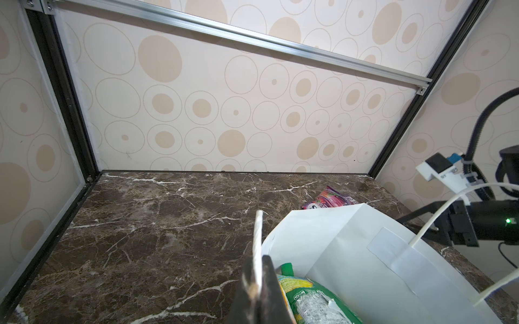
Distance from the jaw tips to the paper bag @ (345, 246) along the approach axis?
13cm
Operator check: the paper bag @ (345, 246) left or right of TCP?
Right
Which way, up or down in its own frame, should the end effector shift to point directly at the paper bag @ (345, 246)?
Down
